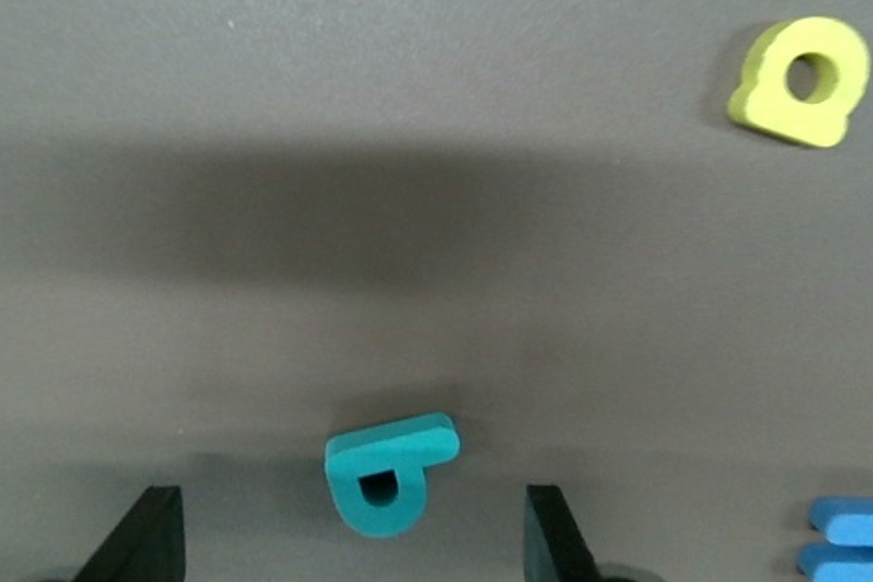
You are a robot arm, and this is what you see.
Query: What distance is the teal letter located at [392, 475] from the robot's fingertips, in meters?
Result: 0.013
